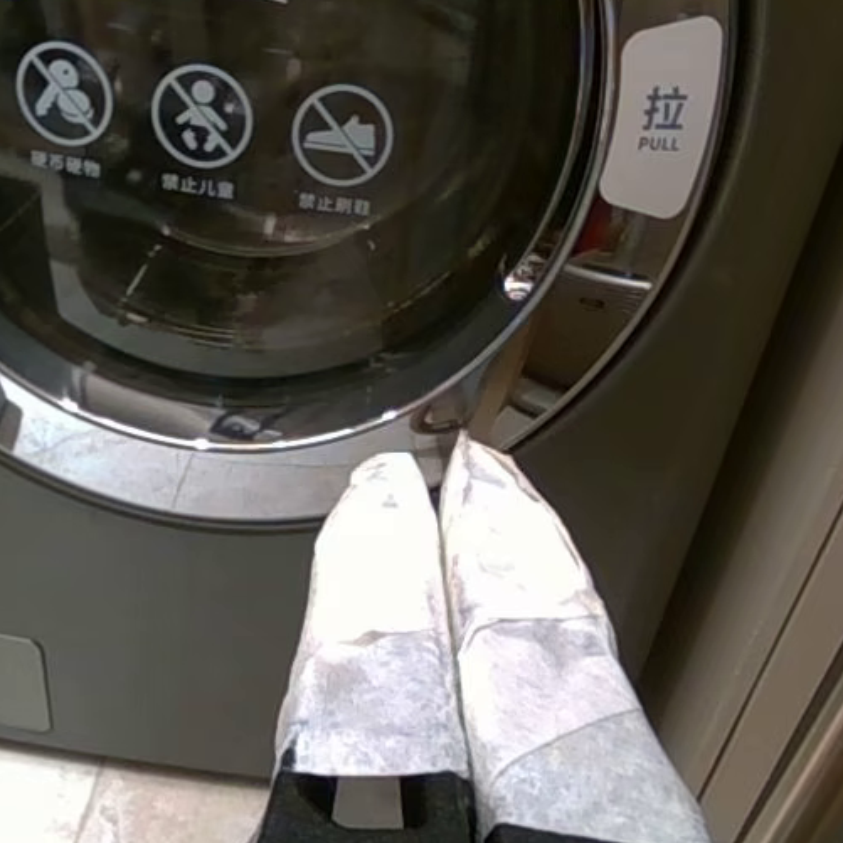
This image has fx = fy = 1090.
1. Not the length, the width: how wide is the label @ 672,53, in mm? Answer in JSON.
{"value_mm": 51}
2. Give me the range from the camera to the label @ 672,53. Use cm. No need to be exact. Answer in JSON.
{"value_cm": 55}
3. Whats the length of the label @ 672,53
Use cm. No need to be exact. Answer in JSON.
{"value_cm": 10}
